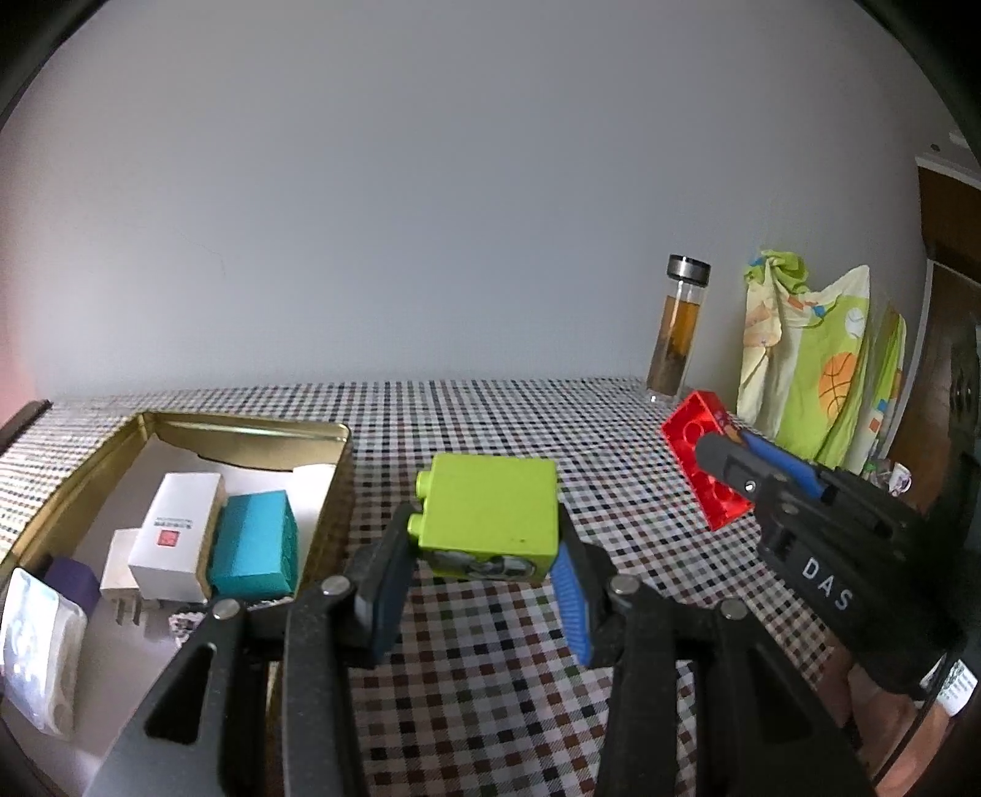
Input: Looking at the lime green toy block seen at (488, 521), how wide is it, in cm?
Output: 3.9 centimeters or so.
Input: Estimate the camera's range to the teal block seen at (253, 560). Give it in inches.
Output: Close to 5.7 inches.
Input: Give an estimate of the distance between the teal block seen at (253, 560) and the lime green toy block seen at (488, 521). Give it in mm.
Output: About 124 millimeters apart.
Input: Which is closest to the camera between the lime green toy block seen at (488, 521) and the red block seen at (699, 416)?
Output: The lime green toy block.
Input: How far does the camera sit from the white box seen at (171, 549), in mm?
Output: Maybe 124 millimeters.
